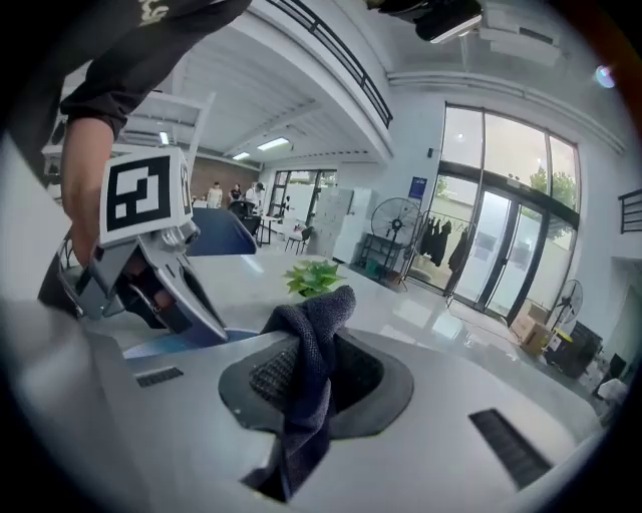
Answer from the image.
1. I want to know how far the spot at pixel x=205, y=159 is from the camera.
159.9 inches
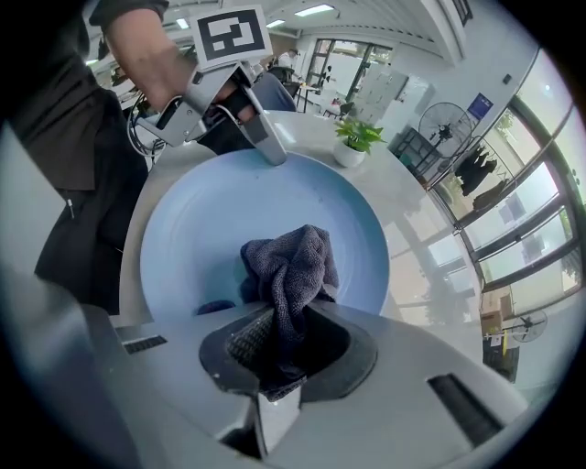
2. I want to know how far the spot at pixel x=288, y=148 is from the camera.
10.2 inches
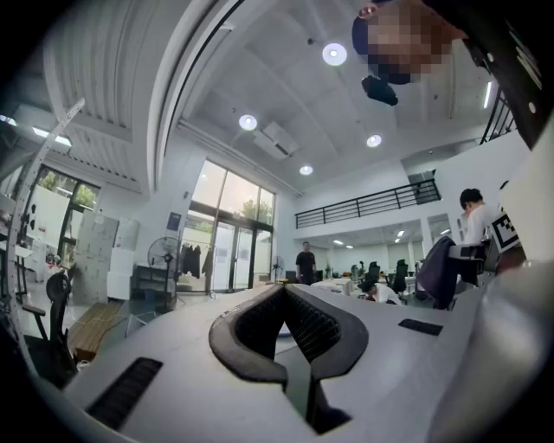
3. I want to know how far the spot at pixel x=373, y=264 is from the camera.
140.4 inches
